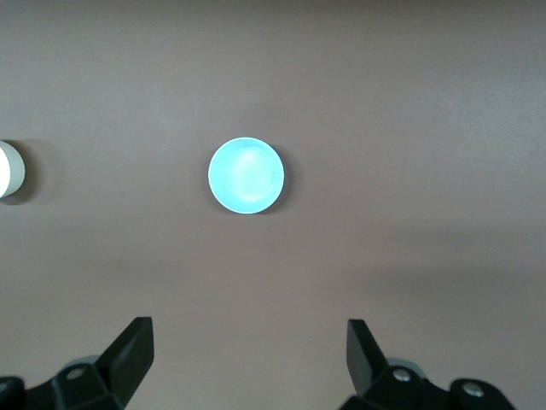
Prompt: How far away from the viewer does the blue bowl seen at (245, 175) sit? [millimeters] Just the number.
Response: 552

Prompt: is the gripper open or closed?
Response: it's open, with the two fingers spread well apart.

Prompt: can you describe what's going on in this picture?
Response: a plain greyish surface is seen from above, with a round light blue bowl-like object sitting on it and part of a white object cut off at the left edge. two black gripper fingers poke in from the bottom corners.

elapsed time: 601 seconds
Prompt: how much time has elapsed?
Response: 601 seconds have elapsed.

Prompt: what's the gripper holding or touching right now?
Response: nothing at all

